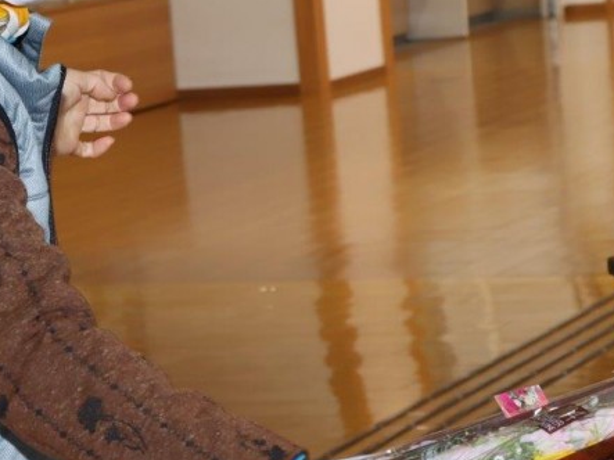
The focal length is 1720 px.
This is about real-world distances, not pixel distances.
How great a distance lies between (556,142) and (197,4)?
3.43 metres

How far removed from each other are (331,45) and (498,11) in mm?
4511

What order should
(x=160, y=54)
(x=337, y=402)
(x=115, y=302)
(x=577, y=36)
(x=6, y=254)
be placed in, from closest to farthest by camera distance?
(x=6, y=254) → (x=337, y=402) → (x=115, y=302) → (x=160, y=54) → (x=577, y=36)

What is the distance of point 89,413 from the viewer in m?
1.16

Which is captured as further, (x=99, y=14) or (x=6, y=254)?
(x=99, y=14)

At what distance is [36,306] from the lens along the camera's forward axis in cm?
118

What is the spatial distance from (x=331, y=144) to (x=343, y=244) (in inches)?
91.7

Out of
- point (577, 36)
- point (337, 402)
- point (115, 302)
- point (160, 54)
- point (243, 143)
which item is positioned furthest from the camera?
point (577, 36)

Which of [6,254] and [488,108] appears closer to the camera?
[6,254]

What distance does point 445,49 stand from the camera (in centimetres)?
1244

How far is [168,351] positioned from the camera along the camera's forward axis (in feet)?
16.0

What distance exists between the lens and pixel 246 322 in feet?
16.8

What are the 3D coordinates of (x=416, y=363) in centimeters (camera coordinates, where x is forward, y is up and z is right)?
(451, -35, 28)

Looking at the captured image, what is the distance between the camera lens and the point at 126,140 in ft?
30.1

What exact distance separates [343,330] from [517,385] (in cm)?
155

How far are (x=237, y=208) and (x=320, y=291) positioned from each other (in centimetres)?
152

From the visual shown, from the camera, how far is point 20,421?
3.86 ft

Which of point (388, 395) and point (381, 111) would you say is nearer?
point (388, 395)

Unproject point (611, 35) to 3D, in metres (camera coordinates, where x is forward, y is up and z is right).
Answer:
(12.46, 1.39, 2.17)

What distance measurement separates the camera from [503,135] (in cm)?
817

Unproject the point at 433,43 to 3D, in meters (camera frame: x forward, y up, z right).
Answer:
(12.94, 1.39, 0.94)

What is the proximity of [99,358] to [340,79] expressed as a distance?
944cm

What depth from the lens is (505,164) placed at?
7.37 m
